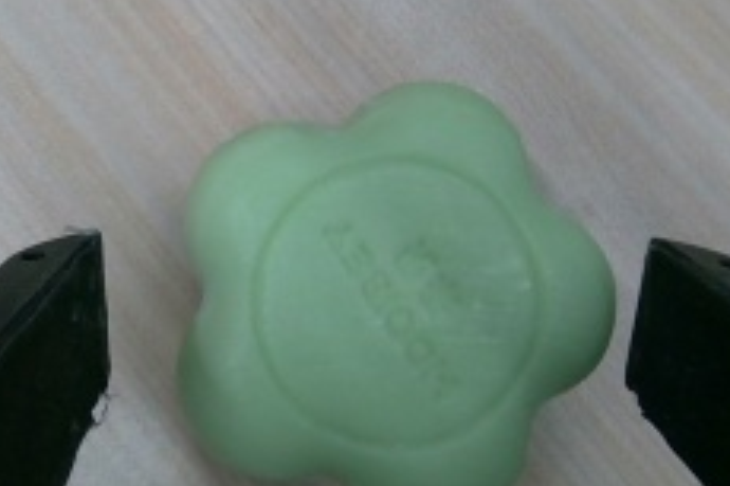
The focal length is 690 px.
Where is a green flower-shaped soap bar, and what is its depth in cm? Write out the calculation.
Position in the image: (407, 312)
Endpoints: (206, 292), (611, 316)
Apparent size = √((611 - 206)² + (316 - 292)²) = 406 px
Physical size ≈ 5.7 cm
Distance = focal length · physical size / apparent size = 690 · 5.7 / 406 = 9.7 cm
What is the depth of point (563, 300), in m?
0.095
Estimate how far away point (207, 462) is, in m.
0.125
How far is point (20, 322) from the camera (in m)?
0.072
